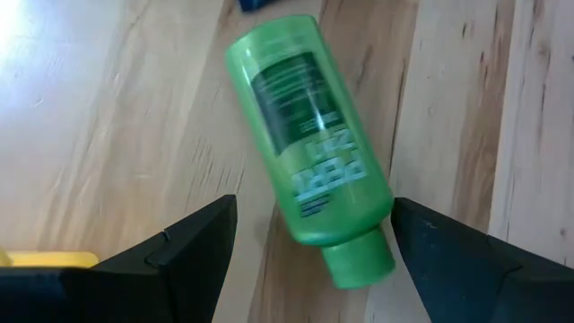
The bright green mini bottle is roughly 3.6 centimetres across.
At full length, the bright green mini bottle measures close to 9.8 centimetres.
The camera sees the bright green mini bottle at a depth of 9.5 centimetres.
